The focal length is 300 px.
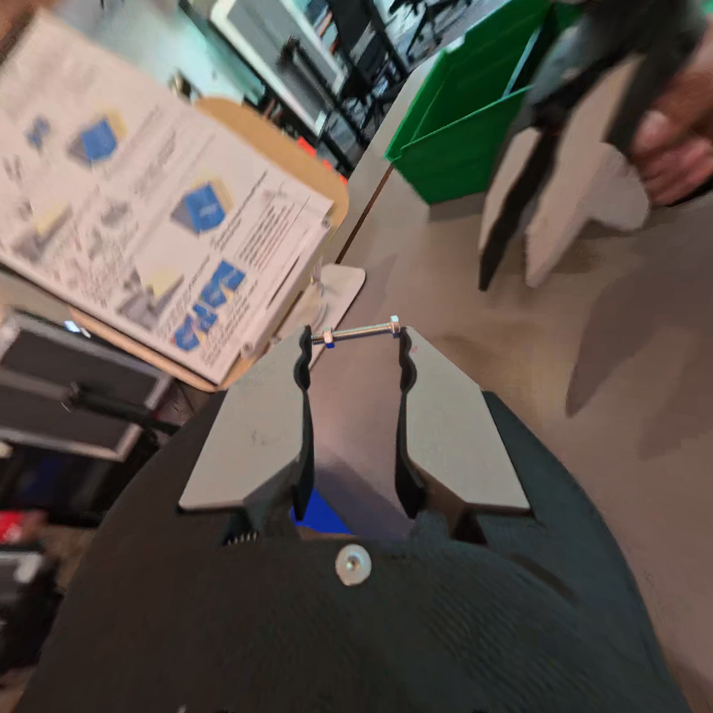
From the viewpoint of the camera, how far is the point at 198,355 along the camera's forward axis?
38.1 cm

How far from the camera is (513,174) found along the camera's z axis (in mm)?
183

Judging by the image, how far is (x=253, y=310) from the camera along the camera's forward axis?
0.389m

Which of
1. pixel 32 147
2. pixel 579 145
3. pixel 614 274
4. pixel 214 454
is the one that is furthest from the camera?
pixel 32 147

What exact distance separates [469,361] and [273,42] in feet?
3.067

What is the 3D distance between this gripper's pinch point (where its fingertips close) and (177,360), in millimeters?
319

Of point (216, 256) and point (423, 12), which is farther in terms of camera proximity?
point (423, 12)

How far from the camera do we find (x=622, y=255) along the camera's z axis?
0.818 ft

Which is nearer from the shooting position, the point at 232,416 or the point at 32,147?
the point at 232,416

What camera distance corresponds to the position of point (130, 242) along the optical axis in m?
0.367

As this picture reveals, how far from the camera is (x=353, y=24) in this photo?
2.302 metres

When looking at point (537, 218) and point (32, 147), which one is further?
point (32, 147)

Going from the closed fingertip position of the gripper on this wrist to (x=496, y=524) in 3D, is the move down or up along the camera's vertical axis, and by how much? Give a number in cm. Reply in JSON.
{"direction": "down", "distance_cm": 4.8}

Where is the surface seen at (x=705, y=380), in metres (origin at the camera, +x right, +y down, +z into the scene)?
(0.216, 0.015, 0.185)

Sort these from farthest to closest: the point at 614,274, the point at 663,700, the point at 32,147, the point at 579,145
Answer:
the point at 32,147 > the point at 614,274 > the point at 579,145 > the point at 663,700

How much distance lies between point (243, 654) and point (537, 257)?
0.579 ft

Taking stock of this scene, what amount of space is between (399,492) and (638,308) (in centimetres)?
25.8

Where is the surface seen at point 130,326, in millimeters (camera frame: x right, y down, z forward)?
(-277, -37, 368)

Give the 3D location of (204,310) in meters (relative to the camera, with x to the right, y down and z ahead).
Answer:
(-0.194, -0.059, 0.382)

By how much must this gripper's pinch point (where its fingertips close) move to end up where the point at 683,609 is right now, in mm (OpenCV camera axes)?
(167, 145, 1)

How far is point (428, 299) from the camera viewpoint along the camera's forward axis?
376mm

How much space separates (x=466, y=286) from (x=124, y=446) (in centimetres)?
84.9

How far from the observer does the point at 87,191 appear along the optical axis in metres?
0.365

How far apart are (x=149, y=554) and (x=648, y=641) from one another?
82mm

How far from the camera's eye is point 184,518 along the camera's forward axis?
60mm

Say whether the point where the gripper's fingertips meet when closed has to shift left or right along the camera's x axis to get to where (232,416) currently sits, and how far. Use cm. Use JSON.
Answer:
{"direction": "left", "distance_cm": 3.4}

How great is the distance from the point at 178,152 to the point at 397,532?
50.2cm
